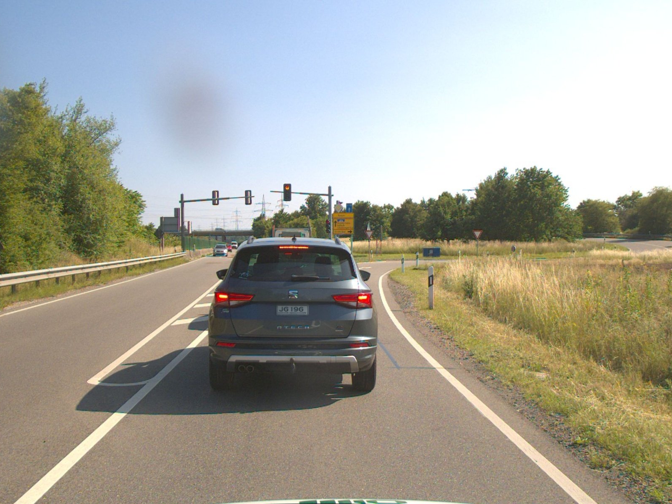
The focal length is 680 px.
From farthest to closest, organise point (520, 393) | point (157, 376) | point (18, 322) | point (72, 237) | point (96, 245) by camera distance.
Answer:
point (96, 245) → point (72, 237) → point (18, 322) → point (157, 376) → point (520, 393)

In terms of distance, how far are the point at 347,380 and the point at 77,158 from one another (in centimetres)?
3110

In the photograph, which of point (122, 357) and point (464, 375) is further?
point (122, 357)

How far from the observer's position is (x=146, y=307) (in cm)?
1678

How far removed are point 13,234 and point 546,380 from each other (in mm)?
23255

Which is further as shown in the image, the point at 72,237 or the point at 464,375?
the point at 72,237

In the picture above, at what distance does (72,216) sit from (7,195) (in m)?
11.0

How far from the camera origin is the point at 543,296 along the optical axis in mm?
14068

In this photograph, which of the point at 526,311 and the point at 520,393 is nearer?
the point at 520,393

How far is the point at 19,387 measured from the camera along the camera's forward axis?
285 inches

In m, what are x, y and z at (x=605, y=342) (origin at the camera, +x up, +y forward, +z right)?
(-1.27, 10.18, 4.00)

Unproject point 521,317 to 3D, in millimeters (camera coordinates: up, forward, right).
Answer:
(-1349, 14734, 4000)

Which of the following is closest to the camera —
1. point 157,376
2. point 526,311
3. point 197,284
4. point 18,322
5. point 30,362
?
point 157,376

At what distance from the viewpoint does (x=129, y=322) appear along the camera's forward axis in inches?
529

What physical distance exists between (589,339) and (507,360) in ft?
8.00

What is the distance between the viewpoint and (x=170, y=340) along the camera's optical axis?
10859mm

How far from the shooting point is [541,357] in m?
10.0

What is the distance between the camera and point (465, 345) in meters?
10.9

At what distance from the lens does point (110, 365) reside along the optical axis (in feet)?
28.5

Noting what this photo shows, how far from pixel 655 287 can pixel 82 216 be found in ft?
100

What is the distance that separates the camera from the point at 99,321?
44.9 ft

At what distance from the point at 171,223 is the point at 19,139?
120ft

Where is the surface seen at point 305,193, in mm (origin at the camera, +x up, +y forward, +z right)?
(4750, 57623, -2561)
